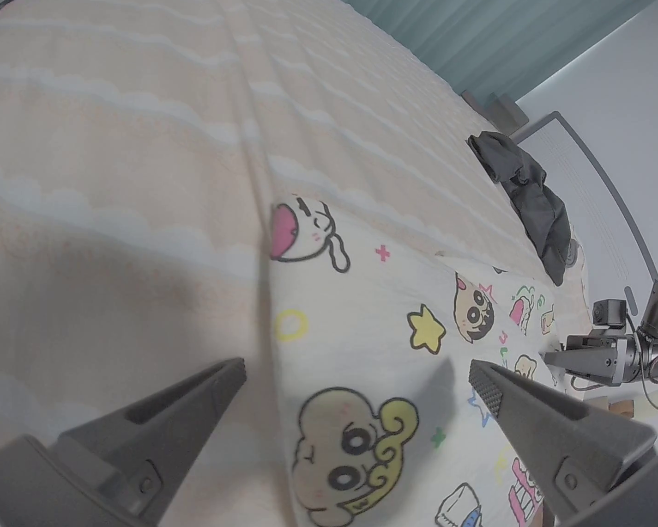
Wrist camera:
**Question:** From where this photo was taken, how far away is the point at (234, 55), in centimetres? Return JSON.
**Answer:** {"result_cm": 15.6}

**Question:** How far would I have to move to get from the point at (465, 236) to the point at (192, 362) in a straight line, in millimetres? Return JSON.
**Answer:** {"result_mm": 277}

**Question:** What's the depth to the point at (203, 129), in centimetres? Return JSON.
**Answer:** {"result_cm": 11.9}

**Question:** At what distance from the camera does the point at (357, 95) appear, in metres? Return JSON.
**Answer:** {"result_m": 0.247}

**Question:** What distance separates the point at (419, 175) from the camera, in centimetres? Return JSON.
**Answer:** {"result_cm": 24.2}

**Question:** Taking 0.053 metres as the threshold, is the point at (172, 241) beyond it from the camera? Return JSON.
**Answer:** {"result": true}

